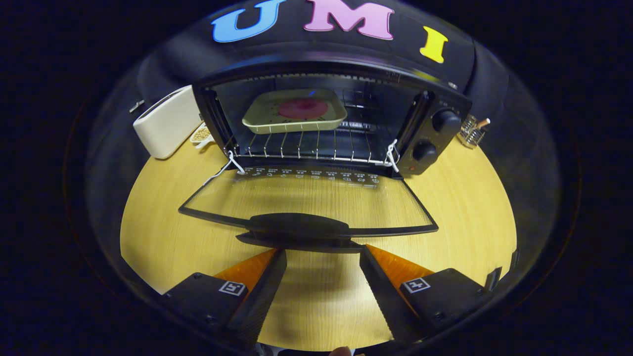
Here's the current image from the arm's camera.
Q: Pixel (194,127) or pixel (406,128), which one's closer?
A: The nearer one is pixel (406,128).
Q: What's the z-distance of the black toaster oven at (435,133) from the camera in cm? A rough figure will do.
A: Depth: 15 centimeters.
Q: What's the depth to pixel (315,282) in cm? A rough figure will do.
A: Pixel (315,282) sits about 16 centimeters away.
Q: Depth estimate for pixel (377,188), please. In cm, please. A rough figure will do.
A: The depth is 23 centimeters.
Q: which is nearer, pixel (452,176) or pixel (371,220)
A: Pixel (371,220) is closer to the camera.
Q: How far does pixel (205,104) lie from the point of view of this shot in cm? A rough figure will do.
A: 14 centimeters.
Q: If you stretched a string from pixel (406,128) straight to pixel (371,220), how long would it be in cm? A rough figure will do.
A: Estimated: 14 centimeters.
